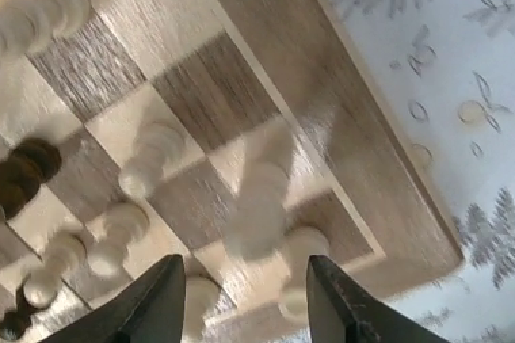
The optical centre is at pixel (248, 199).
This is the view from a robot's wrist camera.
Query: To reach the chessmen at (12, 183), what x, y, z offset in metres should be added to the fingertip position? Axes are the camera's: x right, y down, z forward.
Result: [-0.071, -0.024, 0.014]
